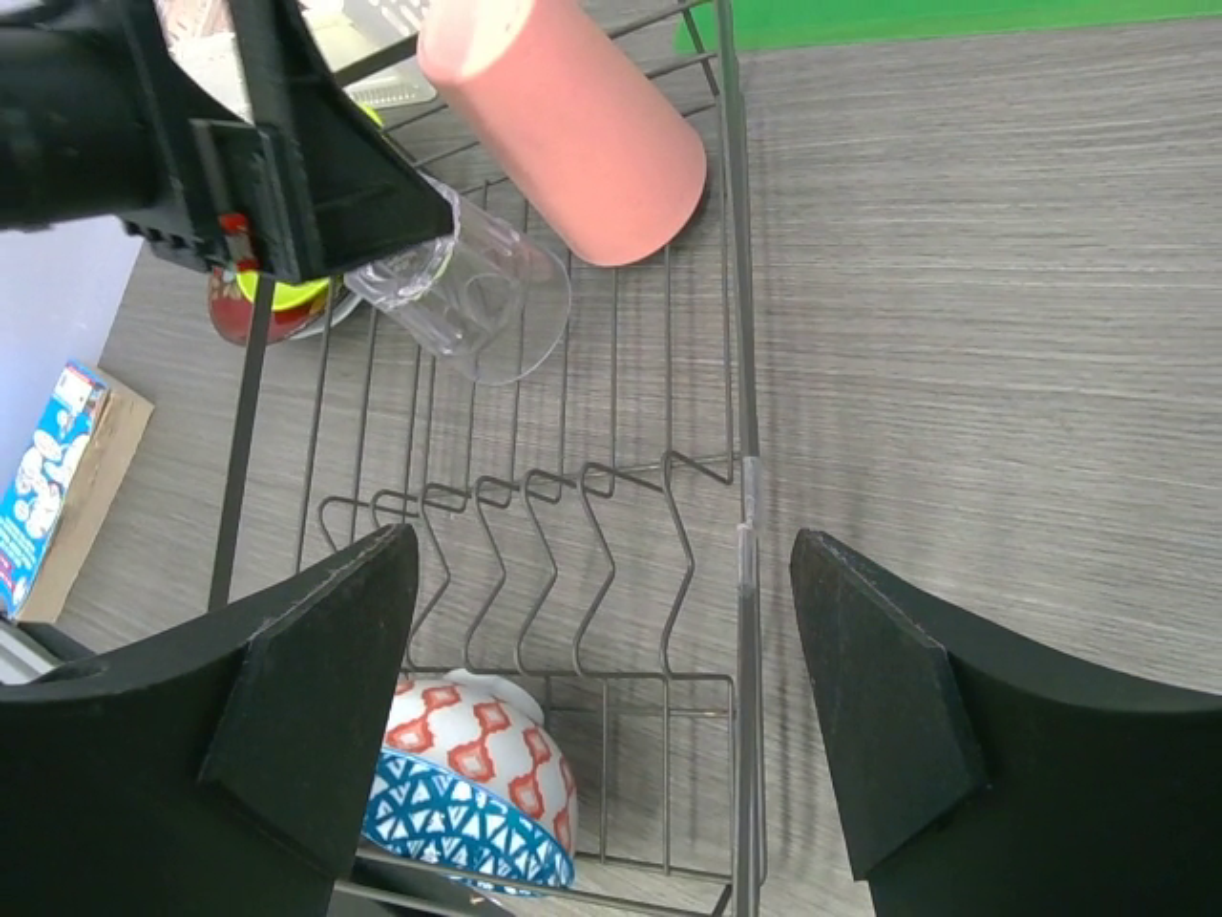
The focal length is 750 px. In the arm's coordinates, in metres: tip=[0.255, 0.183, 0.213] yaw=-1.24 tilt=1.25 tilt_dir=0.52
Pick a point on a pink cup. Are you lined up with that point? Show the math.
Pink cup: at (596, 148)
Spot straight below the gripper: (838, 633)
Offset right in the image ≈ -0.059 m
Offset up in the image ≈ 0.192 m
Image right, in the arm's axes = (cos(yaw), sin(yaw)) = (cos(-1.24), sin(-1.24)) = (0.325, -0.946)
Image up, in the arm's axes = (-sin(yaw), cos(yaw)) = (0.946, 0.325)
Move = offset right × image right + offset up × image up = -0.059 × (0.325, -0.946) + 0.192 × (0.946, 0.325) = (0.162, 0.118) m
New position = tip + move = (0.255, 0.183) + (0.162, 0.118) = (0.417, 0.301) m
Distance to move = √(0.162² + 0.118²) = 0.200 m
Lined up (within 0.02 m)? 0.200 ≥ 0.02, so no
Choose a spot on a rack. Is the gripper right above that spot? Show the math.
Rack: at (562, 545)
Spot straight below the gripper: (838, 633)
Offset right in the image ≈ -0.136 m
Offset up in the image ≈ 0.049 m
Image right, in the arm's axes = (cos(yaw), sin(yaw)) = (cos(-1.24), sin(-1.24)) = (0.325, -0.946)
Image up, in the arm's axes = (-sin(yaw), cos(yaw)) = (0.946, 0.325)
Move = offset right × image right + offset up × image up = -0.136 × (0.325, -0.946) + 0.049 × (0.946, 0.325) = (0.002, 0.145) m
New position = tip + move = (0.255, 0.183) + (0.002, 0.145) = (0.257, 0.328) m
Distance to move = √(0.002² + 0.145²) = 0.145 m
Lined up (within 0.02 m)? 0.145 ≥ 0.02, so no
